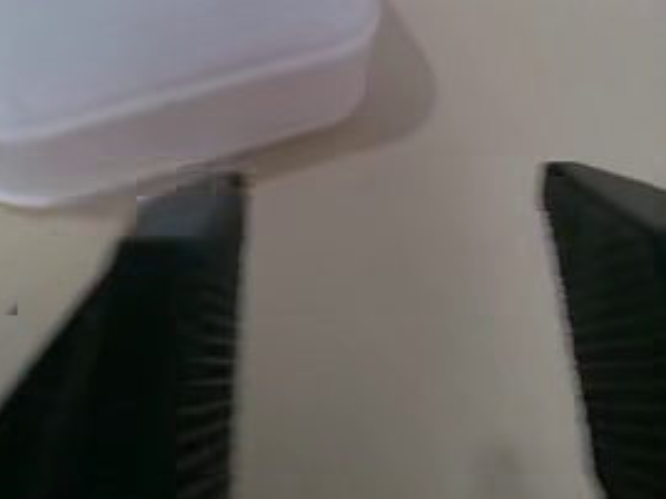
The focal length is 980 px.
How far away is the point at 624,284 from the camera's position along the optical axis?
81mm

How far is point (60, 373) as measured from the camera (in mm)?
69

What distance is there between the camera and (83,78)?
15.2cm

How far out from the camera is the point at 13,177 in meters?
0.16

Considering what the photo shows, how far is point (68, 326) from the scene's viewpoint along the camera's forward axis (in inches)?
2.84

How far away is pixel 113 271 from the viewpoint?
7.3 cm

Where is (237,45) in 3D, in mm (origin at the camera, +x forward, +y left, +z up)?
(157, 16, 33)

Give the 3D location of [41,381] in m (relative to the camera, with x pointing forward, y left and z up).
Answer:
(0.069, 0.020, -0.009)

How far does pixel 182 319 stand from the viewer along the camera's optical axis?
7.1cm

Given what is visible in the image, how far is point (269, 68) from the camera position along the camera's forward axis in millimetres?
158

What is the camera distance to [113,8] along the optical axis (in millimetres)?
160

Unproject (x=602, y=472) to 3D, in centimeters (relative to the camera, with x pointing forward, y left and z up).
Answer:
(8.8, -2.3, -1.9)
